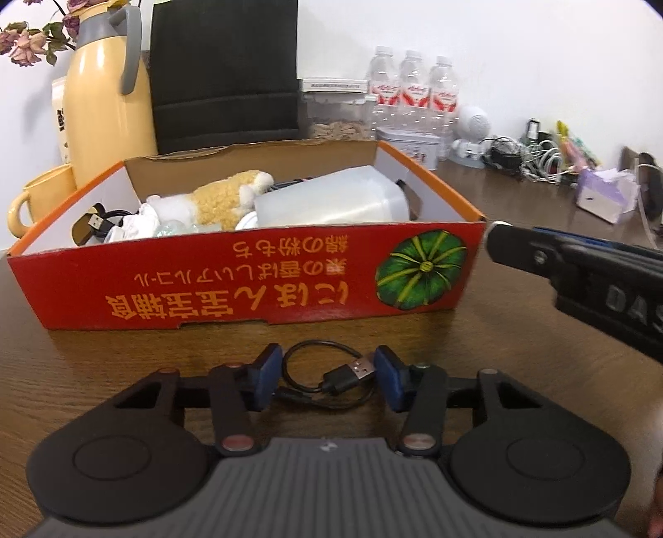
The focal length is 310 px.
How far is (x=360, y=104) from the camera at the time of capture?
0.426m

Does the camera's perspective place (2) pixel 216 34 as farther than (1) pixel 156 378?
Yes

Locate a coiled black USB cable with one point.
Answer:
(327, 376)

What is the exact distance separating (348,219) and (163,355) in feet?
0.448

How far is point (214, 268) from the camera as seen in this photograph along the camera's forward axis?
0.156 m

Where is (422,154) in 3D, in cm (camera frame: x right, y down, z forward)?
(15.9, -21.0, 48.7)

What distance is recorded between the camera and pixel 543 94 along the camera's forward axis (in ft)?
1.754

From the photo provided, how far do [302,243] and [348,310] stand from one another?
58mm

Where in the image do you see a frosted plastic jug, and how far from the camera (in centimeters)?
(331, 200), 17.2 centimeters

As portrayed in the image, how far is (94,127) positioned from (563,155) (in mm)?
935

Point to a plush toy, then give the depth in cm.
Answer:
[219, 199], 21.4 cm

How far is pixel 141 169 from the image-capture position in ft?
1.028

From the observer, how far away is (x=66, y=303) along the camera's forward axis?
15.3cm

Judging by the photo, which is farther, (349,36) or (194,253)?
(349,36)

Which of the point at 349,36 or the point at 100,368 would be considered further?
the point at 349,36

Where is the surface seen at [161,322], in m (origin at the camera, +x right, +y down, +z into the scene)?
(-0.108, 0.029, 0.176)

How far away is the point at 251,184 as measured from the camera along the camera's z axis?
0.839ft

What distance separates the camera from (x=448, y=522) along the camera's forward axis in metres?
0.036

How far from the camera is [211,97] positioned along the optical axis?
412mm

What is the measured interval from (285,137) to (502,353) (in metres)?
0.440
